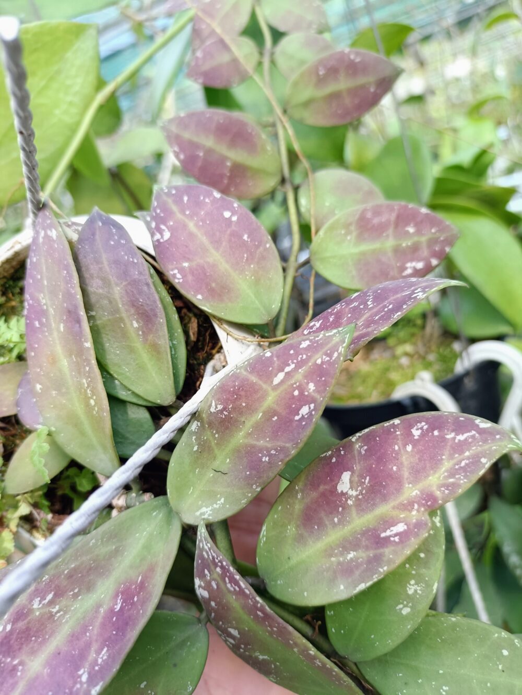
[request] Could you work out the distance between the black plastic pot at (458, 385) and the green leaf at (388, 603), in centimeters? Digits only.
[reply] 19.9
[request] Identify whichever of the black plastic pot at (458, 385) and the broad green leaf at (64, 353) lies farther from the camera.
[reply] black plastic pot
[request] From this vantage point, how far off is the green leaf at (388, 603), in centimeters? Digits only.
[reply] 17.2
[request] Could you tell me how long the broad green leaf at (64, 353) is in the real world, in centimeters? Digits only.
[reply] 7.9
